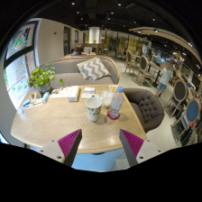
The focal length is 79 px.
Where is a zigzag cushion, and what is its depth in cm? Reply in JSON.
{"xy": [92, 68], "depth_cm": 131.1}
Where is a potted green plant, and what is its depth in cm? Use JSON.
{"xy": [41, 79], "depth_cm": 52.7}
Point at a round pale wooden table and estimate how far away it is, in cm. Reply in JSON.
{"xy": [54, 126], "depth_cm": 42.3}
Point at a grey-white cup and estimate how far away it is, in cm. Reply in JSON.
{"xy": [94, 109], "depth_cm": 40.6}
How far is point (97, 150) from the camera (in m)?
0.35
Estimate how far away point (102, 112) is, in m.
0.55
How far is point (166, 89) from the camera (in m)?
2.48
